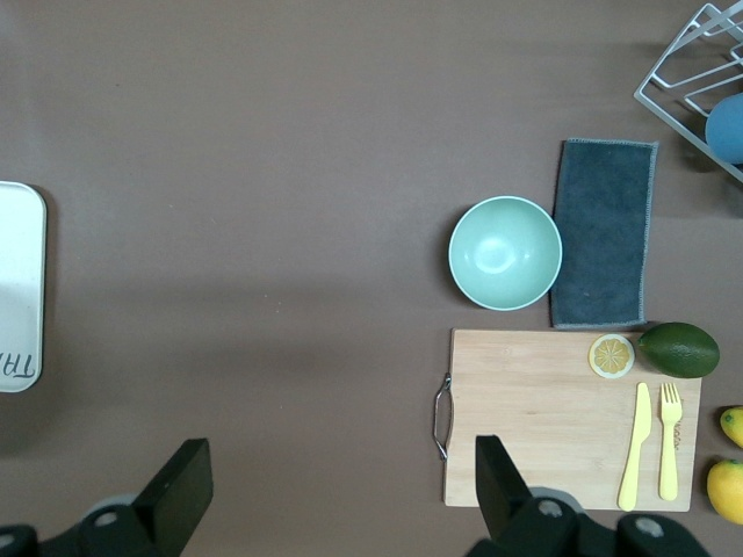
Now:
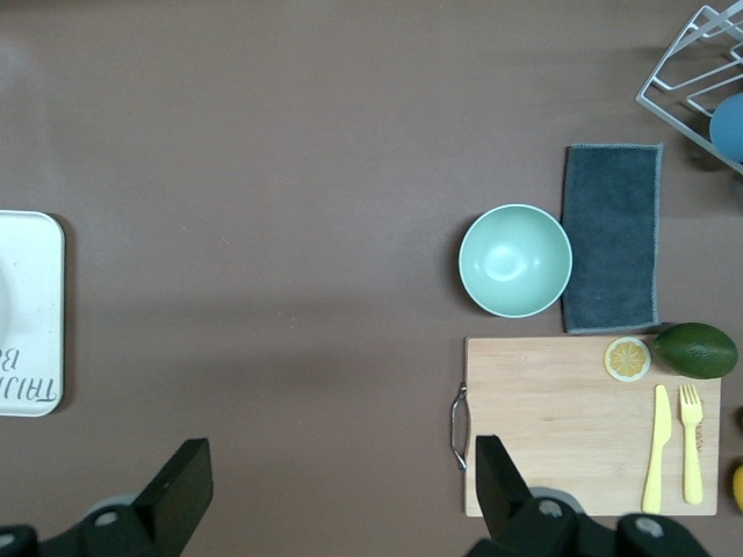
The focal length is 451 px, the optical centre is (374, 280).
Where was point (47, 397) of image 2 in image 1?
[24, 373]
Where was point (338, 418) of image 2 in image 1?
[321, 404]
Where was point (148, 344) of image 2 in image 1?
[130, 322]
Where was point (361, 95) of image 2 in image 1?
[357, 78]
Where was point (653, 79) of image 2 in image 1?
[652, 76]
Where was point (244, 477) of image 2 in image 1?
[224, 460]
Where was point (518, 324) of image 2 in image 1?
[505, 317]
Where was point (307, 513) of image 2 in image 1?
[286, 498]
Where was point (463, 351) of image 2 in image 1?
[449, 342]
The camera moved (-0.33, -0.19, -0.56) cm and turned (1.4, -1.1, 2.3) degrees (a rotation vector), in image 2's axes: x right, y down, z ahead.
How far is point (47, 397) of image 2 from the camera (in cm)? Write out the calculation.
Match in image 1: (24, 373)
Lens distortion: small
With the camera's turn undone = (24, 373) rotated by (-1.4, 1.1, -2.3) degrees = (40, 397)
Parallax in x = 40 - 47 = -7 px, too small to triangulate
Depth by eye ≈ 58.0 cm
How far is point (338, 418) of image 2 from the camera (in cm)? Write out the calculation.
Match in image 1: (321, 404)
Lens distortion: small
With the camera's turn undone = (321, 404) rotated by (-1.4, 1.1, -2.3) degrees = (335, 418)
Parallax in x = 335 - 338 = -3 px, too small to triangulate
Depth by eye ≈ 58.7 cm
